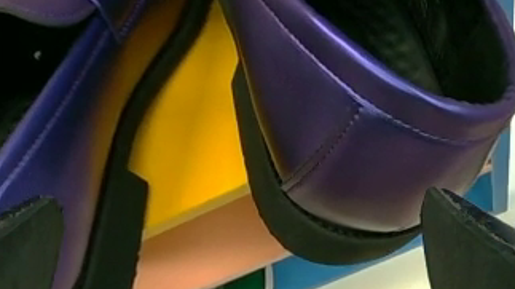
Which border of the image, left or right, is nearer to the glossy purple loafer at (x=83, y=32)?
Answer:
Left.
If the gripper moved a little to the right in this view, would it get closer to the glossy purple loafer?
Answer:
No.
